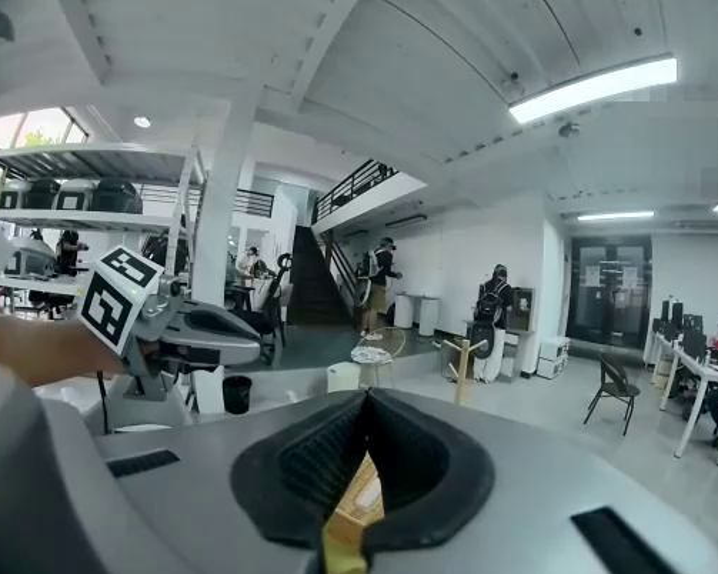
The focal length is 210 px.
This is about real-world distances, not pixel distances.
distance from the spot at pixel (x=550, y=353) to the spot at pixel (x=397, y=360)	7.6 feet
foreground pick, the spot at pixel (x=448, y=216) vs the spot at pixel (x=397, y=360)	The spot at pixel (x=397, y=360)
the spot at pixel (x=373, y=90) depth estimate	4.9 feet
less depth (the spot at pixel (x=317, y=354) vs the spot at pixel (x=221, y=146))	The spot at pixel (x=221, y=146)
depth to the spot at pixel (x=550, y=353)	8.0 feet
measured distance the spot at pixel (x=373, y=90) to the spot at pixel (x=448, y=216)	9.6 feet
Distance (the spot at pixel (x=317, y=354), the spot at pixel (x=221, y=146))	7.6 feet
